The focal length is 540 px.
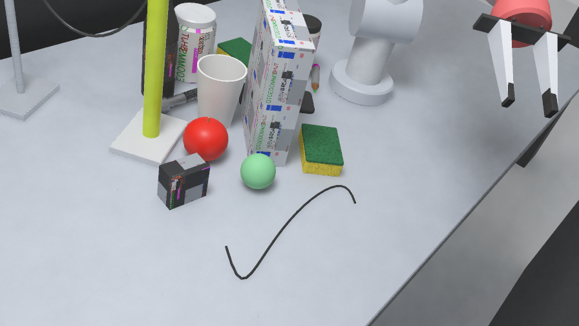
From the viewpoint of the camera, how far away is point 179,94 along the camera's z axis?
3.194 ft

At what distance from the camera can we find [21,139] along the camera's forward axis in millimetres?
839

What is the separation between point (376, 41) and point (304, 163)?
1.026 feet

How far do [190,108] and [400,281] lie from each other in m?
0.483

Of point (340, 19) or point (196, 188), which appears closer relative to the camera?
point (196, 188)

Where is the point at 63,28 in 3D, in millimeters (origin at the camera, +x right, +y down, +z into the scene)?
(-465, -278, 1107)

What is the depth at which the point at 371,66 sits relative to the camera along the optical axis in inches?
42.90

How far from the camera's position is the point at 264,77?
814 millimetres

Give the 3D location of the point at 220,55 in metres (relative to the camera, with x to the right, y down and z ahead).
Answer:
(-0.119, -0.187, 0.931)

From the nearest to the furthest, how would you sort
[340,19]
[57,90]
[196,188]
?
[196,188], [57,90], [340,19]

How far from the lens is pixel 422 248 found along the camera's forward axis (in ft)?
2.766

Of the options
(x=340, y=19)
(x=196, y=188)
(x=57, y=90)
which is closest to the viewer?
(x=196, y=188)

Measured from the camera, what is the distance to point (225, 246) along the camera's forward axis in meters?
0.759

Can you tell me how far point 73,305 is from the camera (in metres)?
0.646

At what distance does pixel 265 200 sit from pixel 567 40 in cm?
47.0

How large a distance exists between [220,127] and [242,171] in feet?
0.269

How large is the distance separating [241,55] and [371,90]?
278mm

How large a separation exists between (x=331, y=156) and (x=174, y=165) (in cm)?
27.6

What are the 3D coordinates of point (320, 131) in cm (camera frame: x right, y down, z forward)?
(5.5, -5.6, 96.4)

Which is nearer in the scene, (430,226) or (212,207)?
(212,207)

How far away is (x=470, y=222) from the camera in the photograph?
2185 millimetres

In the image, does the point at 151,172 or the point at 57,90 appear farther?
the point at 57,90

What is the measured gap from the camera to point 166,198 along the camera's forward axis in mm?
786
